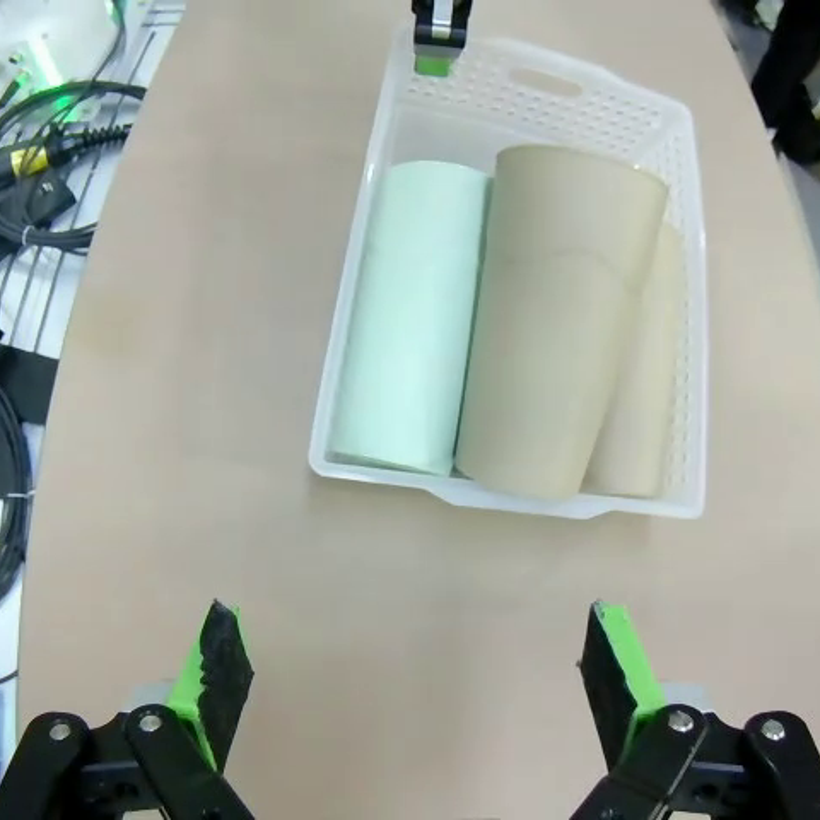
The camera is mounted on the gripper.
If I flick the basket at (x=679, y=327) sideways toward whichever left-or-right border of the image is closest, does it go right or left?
Right
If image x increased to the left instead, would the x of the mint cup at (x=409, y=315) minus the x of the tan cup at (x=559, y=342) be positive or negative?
Positive
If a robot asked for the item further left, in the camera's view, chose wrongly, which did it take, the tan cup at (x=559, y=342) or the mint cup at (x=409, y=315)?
The tan cup
